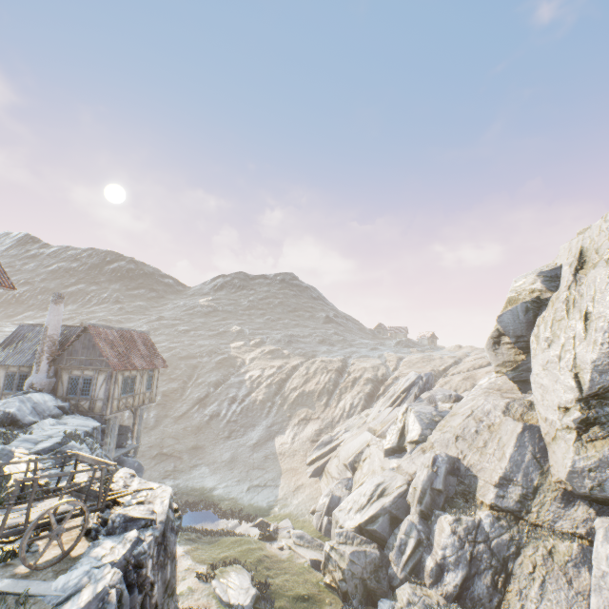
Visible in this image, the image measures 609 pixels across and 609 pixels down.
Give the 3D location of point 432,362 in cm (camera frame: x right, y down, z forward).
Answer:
(2392, 1076, 5691)

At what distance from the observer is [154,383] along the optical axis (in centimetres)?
2614

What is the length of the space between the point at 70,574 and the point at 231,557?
690 inches

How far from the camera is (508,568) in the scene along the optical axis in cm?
1443

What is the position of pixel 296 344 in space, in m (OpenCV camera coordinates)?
(-2.03, 10.14, 76.31)

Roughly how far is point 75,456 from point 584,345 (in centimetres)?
2008

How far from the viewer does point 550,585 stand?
42.8ft

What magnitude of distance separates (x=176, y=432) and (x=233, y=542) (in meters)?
22.9

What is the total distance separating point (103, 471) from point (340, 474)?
27.1 meters

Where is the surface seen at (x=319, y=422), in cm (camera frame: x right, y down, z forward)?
(207, 1660, 4266)

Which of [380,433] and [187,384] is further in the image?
[187,384]

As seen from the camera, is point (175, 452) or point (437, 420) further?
point (175, 452)

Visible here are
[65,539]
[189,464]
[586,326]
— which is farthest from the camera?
[189,464]

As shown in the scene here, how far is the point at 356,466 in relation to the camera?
28.7 m

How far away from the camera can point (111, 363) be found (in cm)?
2038

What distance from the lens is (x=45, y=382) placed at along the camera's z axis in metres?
20.1

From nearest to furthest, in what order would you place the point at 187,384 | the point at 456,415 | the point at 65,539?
the point at 65,539
the point at 456,415
the point at 187,384

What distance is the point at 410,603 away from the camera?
14.5 metres

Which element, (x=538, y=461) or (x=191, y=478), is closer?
(x=538, y=461)

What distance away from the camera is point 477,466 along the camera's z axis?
19.2 m

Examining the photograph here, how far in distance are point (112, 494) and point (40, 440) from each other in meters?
8.57

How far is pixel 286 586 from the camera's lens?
17.0 meters

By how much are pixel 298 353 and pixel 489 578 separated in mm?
56411
